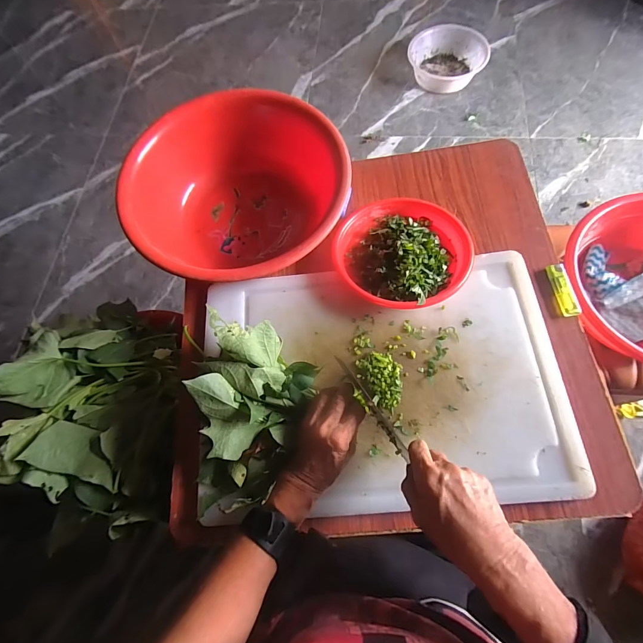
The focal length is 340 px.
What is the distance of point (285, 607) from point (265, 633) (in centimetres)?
2.7

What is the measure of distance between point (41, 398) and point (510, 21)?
192.9cm

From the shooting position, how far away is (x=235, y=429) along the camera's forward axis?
40.5 centimetres

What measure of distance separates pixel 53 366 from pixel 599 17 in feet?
6.978

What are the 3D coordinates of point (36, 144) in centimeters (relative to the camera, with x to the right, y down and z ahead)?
(-99.3, -61.6, 117.1)

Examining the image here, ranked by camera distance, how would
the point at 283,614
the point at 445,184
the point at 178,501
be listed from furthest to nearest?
the point at 445,184, the point at 178,501, the point at 283,614

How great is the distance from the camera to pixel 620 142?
44.61 inches

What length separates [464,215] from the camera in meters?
0.547

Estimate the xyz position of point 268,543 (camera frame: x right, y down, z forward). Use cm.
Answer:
(-5.4, 22.7, 34.4)

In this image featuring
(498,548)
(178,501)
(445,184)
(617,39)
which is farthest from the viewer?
(617,39)

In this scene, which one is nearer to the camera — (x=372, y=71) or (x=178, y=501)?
(x=178, y=501)

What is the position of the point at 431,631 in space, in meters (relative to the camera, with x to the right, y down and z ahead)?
(0.096, 0.270, 0.293)

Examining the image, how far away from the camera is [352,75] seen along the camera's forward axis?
4.238 feet

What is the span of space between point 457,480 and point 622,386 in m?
0.483

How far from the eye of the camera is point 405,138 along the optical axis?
1.185m

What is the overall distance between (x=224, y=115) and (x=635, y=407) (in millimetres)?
1163

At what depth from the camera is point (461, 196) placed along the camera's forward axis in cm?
55.8

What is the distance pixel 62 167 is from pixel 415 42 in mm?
1320

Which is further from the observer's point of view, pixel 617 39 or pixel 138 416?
pixel 617 39

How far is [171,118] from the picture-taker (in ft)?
1.668

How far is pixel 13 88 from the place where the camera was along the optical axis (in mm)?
1268

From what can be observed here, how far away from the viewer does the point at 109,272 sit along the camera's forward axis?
3.278 ft

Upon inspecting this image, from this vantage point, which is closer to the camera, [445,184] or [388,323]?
[388,323]
